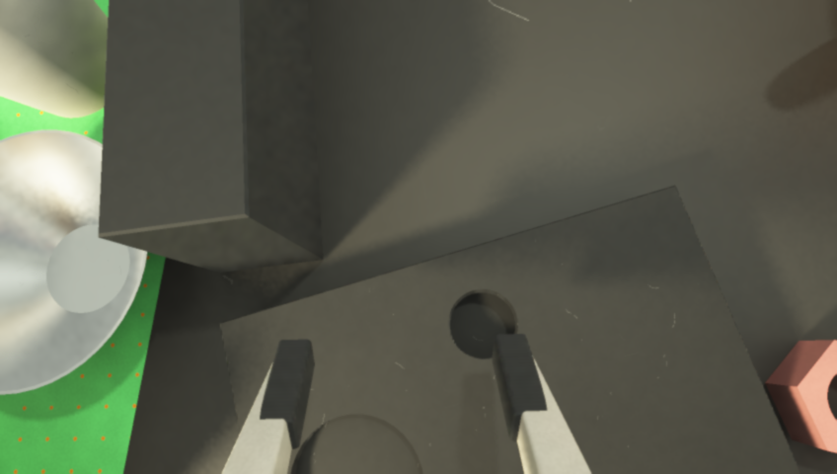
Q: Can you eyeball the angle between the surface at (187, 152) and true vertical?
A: ~90°.
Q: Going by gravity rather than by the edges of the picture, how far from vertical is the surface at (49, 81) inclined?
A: ~8°.
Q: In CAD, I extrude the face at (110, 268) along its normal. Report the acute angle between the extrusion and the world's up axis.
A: ~0°.
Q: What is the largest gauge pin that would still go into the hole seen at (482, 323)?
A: ~2 cm.
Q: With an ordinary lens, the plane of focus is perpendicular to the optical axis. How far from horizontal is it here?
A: ~14°.
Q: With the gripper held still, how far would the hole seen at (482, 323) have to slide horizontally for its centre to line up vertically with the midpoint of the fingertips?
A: ~2 cm.
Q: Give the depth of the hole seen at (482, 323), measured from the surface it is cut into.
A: ~1 cm.
